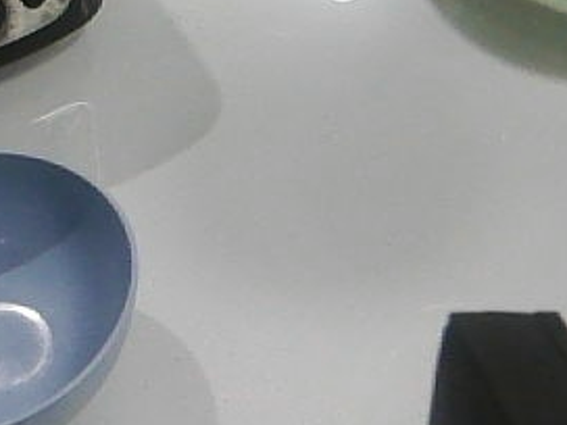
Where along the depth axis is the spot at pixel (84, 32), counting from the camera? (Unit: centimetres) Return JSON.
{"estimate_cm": 55.5}
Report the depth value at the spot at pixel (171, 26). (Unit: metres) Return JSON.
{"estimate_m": 0.559}
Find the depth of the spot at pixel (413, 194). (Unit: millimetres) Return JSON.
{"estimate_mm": 477}
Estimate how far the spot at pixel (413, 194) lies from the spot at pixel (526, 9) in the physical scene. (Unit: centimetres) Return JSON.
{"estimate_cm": 16.9}
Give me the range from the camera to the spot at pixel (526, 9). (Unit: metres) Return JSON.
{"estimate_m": 0.317}
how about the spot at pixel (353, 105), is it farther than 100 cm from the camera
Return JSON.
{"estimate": false}
